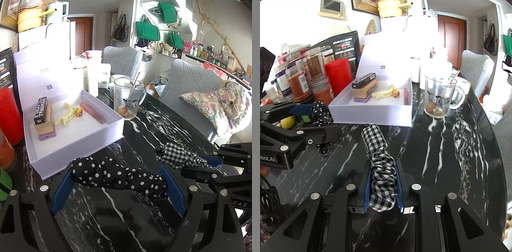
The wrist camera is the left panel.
The front-to-back separation from the dotted scrunchie seen at [118, 175] back to the checked scrunchie seen at [178, 155] is 4.7 cm.
The depth of the dark marble worktop seen at [157, 136] is 32.5 cm.
As far as I can tell, the small stacked carton seen at [44, 120] is 22.9 cm from the camera.
The white box seen at [79, 143] has a depth from the camera of 21.2 cm.
